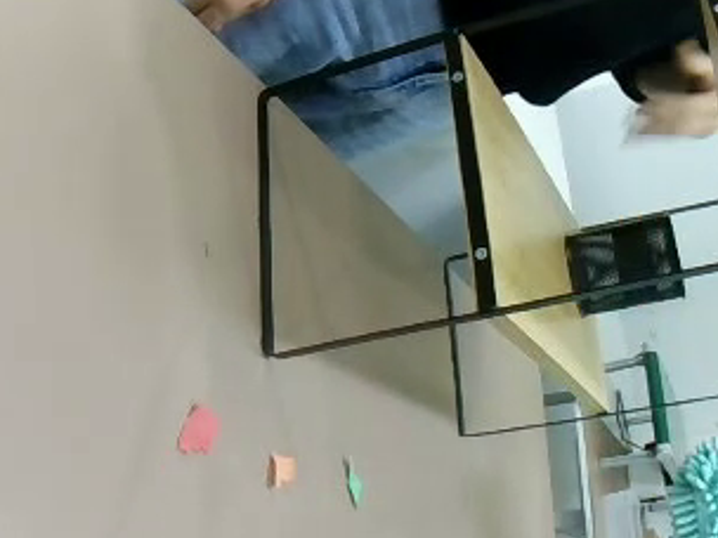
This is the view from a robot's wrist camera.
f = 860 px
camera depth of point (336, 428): 25.0 inches.
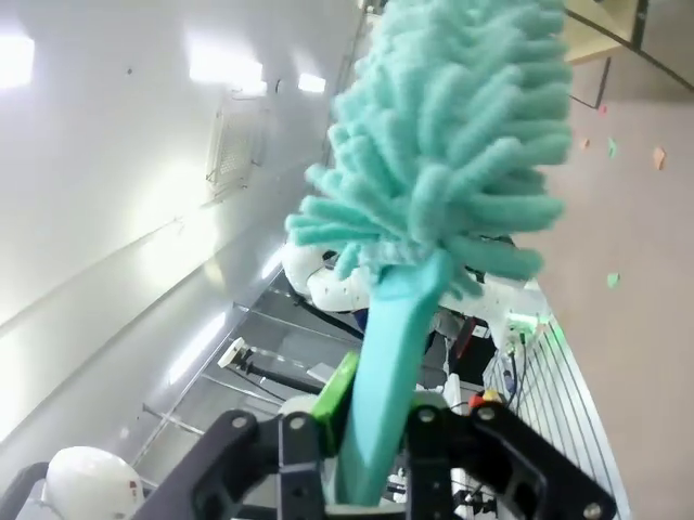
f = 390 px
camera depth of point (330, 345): 164.3 inches.
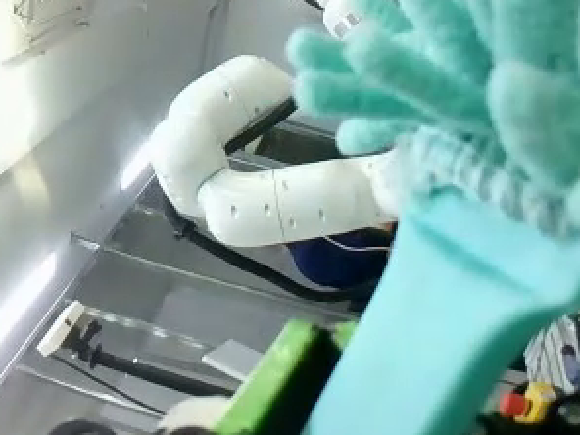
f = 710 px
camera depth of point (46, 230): 143.9 inches.
